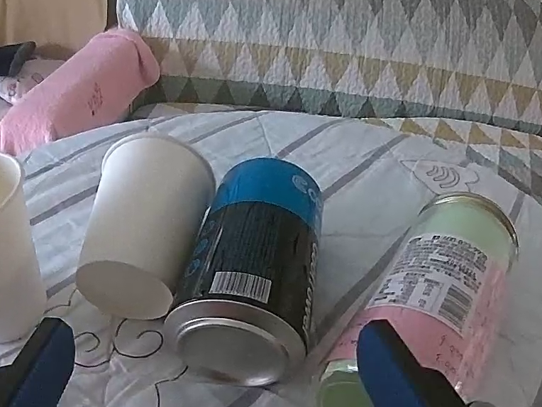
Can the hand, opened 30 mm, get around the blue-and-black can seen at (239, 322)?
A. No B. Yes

A.

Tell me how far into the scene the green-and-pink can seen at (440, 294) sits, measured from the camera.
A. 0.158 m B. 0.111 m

A.

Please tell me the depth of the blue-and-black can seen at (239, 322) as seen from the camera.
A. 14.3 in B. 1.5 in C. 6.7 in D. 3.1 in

C.

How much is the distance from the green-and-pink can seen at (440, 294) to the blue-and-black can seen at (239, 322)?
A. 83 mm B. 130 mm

A.

